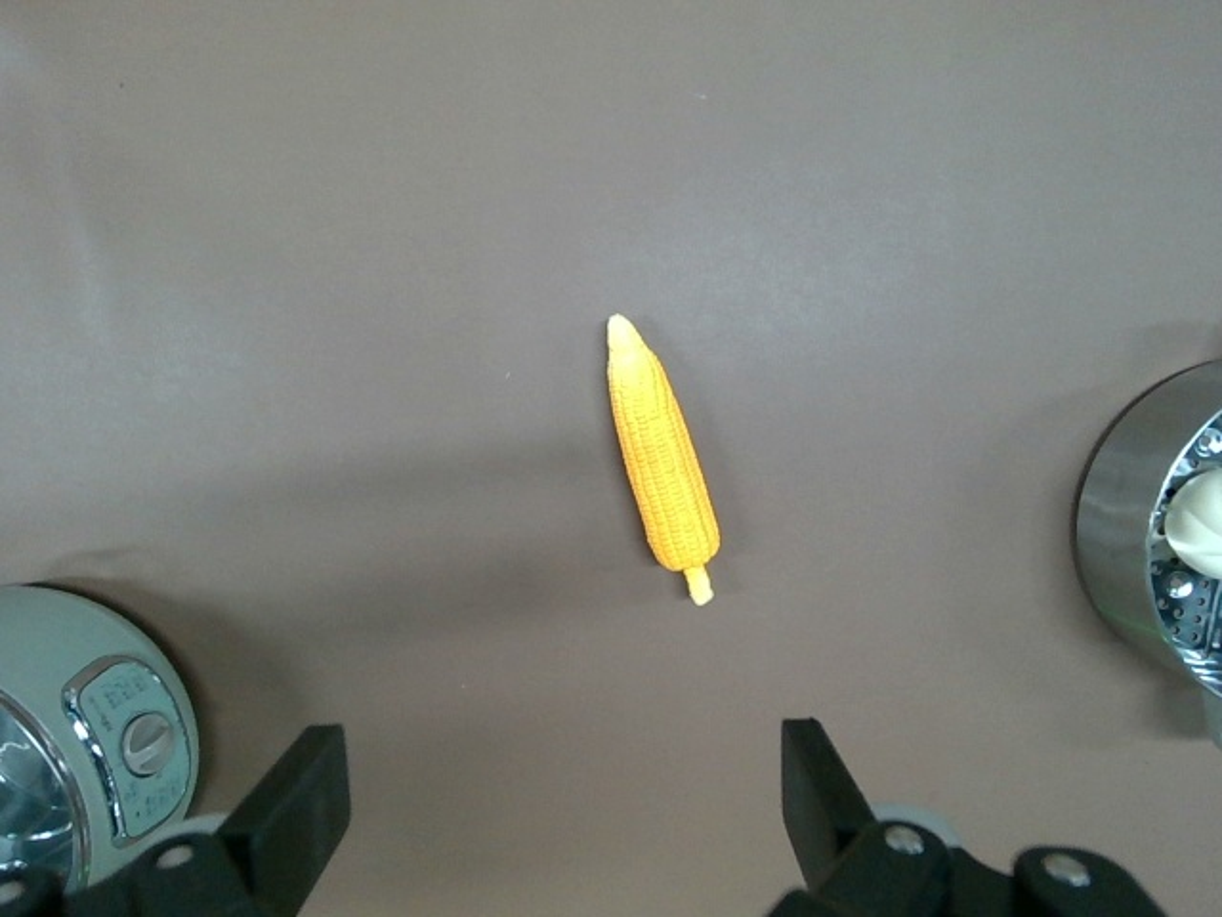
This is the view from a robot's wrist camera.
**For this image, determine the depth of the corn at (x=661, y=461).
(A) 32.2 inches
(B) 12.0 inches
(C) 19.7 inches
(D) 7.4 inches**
C

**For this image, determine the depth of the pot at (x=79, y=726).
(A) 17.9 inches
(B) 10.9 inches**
A

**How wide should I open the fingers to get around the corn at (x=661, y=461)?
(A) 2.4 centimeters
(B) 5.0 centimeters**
B

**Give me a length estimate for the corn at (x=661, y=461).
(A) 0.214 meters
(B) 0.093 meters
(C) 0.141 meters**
A

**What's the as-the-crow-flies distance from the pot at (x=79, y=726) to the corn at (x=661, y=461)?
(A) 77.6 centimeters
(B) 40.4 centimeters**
B

